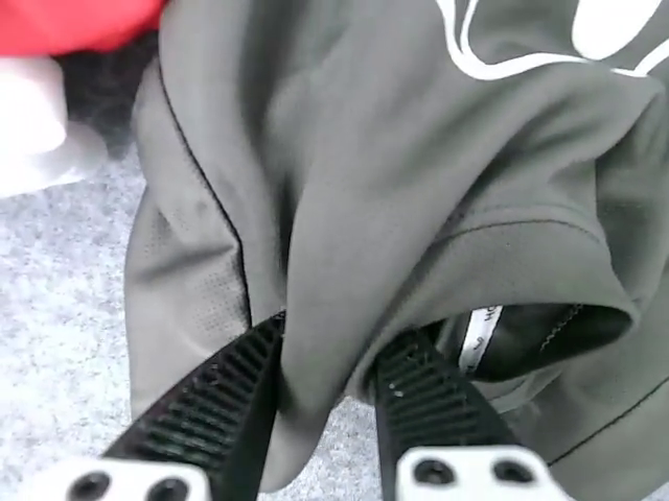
[request] How far into the scene is the spot at [26, 464], counting from the camera?
[reply] Roughly 187 mm.
[request] Depth estimate for the spot at [39, 222], please.
[reply] Roughly 171 mm.
[request] Is the spot at [300, 379] nearer the camera than the spot at [364, 447] is?
[reply] Yep.
[request] What's the camera depth reading for the spot at [261, 236]?
[reply] Roughly 131 mm.
[request] Is the spot at [164, 188] farther from the camera than the spot at [518, 467], or is it the other way around?
[reply] The spot at [164, 188].
